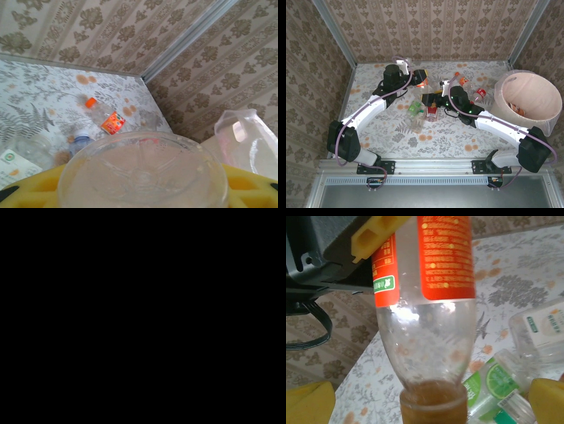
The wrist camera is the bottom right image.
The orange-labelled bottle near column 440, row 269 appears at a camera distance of 8.9 centimeters.
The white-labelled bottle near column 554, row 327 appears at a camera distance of 26.7 centimeters.
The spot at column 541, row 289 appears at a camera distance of 37.3 centimeters.
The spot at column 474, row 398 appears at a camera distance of 27.6 centimeters.
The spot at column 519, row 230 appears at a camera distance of 53.0 centimeters.
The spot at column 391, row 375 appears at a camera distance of 49.7 centimeters.
